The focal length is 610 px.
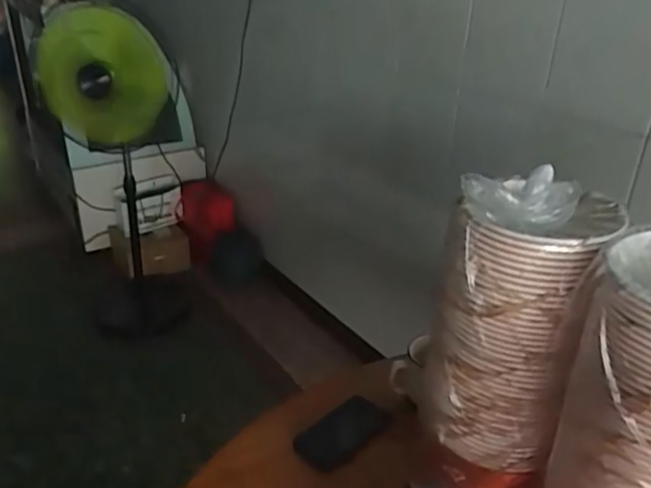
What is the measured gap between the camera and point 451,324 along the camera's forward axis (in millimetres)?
732

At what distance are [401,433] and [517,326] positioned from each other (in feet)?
1.220

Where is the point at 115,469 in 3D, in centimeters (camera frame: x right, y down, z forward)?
(-65.0, 69.9, 181.0)

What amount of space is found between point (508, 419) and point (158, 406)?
5.083 feet

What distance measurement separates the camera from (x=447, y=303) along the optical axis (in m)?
0.723

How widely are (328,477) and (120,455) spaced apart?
1.184 metres

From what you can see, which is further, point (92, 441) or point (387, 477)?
point (92, 441)

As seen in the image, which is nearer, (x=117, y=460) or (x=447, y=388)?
(x=447, y=388)

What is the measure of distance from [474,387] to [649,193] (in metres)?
0.744

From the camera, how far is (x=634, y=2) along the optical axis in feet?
4.521

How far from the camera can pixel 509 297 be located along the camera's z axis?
0.651m

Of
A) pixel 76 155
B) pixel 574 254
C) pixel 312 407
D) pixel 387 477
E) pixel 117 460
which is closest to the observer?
pixel 574 254

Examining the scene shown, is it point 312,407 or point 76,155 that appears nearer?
point 312,407

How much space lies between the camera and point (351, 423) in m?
0.987

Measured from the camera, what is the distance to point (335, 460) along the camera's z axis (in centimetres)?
92.1

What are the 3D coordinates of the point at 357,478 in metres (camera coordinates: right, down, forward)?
(0.046, 0.345, 0.897)

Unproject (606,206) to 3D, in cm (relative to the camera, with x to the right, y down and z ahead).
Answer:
(29.8, -3.9, 69.6)

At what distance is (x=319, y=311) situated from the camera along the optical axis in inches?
105.95

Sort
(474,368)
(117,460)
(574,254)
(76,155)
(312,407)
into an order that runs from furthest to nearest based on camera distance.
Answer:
(76,155) → (117,460) → (312,407) → (474,368) → (574,254)

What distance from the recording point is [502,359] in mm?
689

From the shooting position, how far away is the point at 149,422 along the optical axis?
195.9cm

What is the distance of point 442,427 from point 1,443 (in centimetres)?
163.9

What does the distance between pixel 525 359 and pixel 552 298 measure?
79 mm
